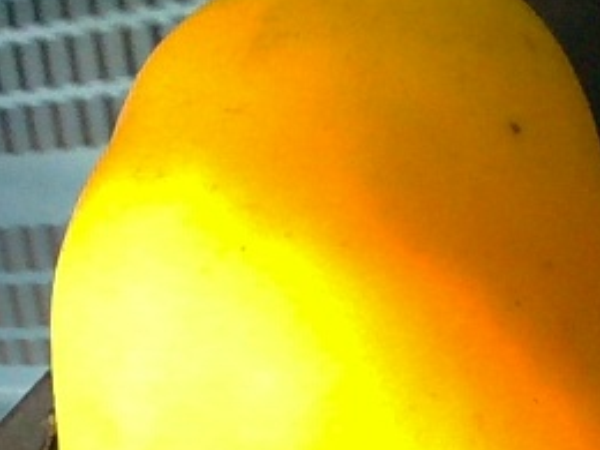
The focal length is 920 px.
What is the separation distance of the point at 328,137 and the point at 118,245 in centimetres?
1.9

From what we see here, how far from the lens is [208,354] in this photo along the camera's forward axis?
0.070 m

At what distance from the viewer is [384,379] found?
0.221 ft

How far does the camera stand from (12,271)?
1.314ft

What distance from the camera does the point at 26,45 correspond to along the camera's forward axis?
1.211 feet

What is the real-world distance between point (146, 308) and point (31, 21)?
12.65 inches

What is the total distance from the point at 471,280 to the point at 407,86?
1.6 cm

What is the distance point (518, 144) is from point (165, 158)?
29 millimetres

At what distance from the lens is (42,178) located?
1.262 ft

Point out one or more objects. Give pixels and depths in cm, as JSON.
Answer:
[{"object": "yellow-orange mango", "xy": [363, 349], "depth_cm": 6.7}]

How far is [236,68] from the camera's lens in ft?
0.249

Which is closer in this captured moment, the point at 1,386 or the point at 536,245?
the point at 536,245

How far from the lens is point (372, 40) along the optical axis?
0.247ft

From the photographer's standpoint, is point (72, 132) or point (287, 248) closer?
point (287, 248)

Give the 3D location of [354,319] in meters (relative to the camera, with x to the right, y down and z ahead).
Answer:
(0.004, 0.007, 0.068)

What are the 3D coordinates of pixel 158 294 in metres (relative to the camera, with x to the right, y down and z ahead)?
(-0.011, 0.005, 0.071)

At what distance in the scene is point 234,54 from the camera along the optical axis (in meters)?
0.077

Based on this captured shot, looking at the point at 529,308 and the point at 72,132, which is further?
the point at 72,132
